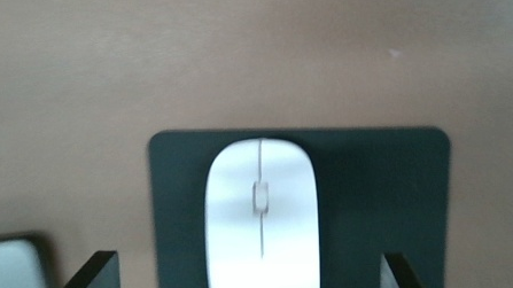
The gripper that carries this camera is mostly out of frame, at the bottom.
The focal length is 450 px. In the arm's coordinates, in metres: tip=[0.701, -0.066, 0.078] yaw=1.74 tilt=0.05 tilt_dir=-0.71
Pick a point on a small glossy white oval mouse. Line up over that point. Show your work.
Small glossy white oval mouse: pixel (261, 253)
Spot straight below the gripper: (263, 213)
Offset right in the picture ~ -0.002 m
Offset up in the picture ~ -0.022 m
Picture right, in the arm's axes = (cos(yaw), sin(yaw)) = (cos(1.74), sin(1.74)) = (-0.168, 0.986)
Picture up, in the arm's axes = (-sin(yaw), cos(yaw)) = (-0.986, -0.168)
Move = offset right * picture right + offset up * picture up = -0.002 * (-0.168, 0.986) + (-0.022) * (-0.986, -0.168) = (0.022, 0.002) m
New position = tip + move = (0.701, -0.066) + (0.022, 0.002) = (0.723, -0.064) m
Length of the move = sqrt(0.022**2 + 0.002**2) = 0.022 m
Lined up already (within 0.02 m)? 0.022 >= 0.02, so no
